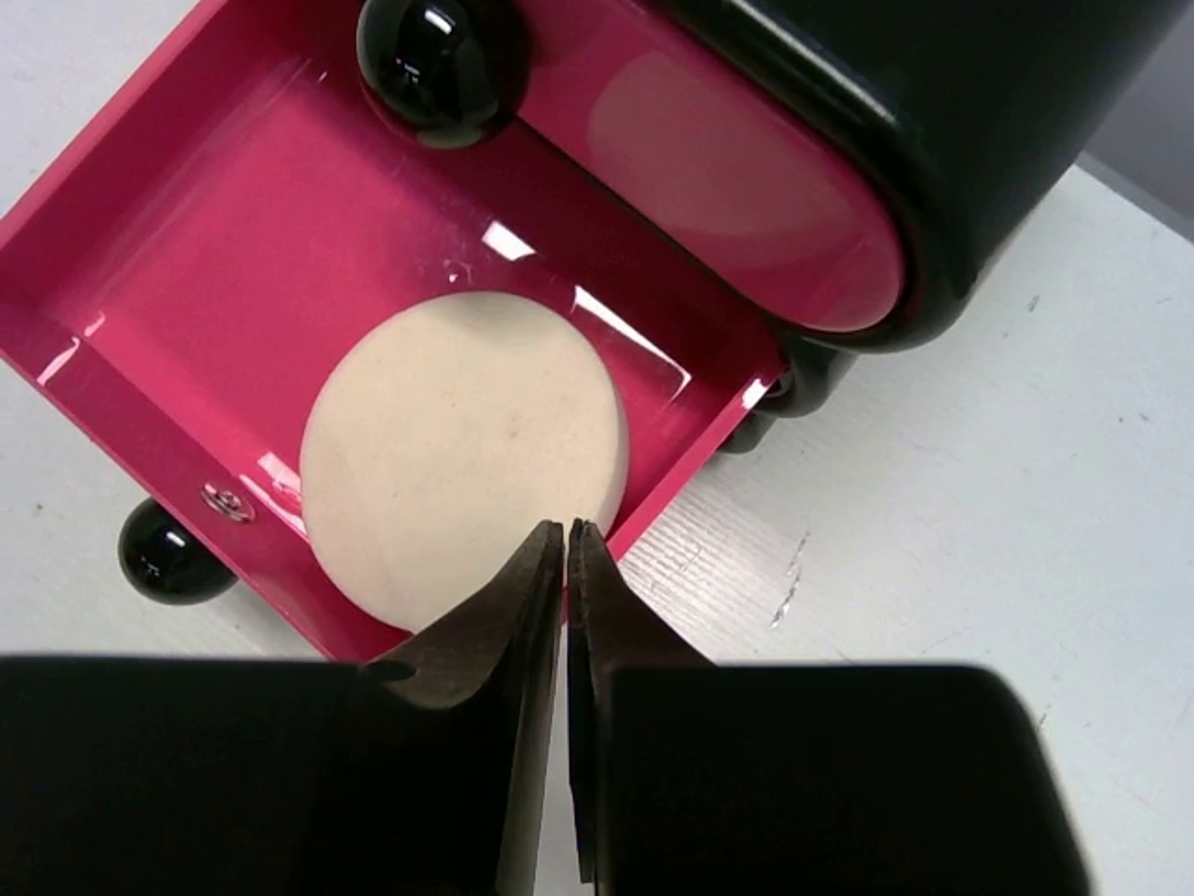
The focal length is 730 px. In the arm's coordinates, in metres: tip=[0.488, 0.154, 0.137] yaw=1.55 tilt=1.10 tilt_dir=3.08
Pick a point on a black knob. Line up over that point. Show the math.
Black knob: pixel (444, 64)
Going straight down, the gripper lands at: (554, 573)
Offset right in the picture ≈ -0.024 m
Offset up in the picture ≈ 0.076 m
Picture right, in the arm's axes = (cos(yaw), sin(yaw)) = (cos(1.55), sin(1.55)) = (0.021, 1.000)
Picture up, in the arm's axes = (-sin(yaw), cos(yaw)) = (-1.000, 0.021)
Move = offset right * picture right + offset up * picture up = -0.024 * (0.021, 1.000) + 0.076 * (-1.000, 0.021) = (-0.077, -0.022) m
Goal = tip + move = (0.488, 0.154) + (-0.077, -0.022) = (0.411, 0.132) m
Distance to move = sqrt((-0.077)^2 + (-0.022)^2) = 0.080 m
Lined up before moving (within 0.02 m)? 0.080 >= 0.02, so no
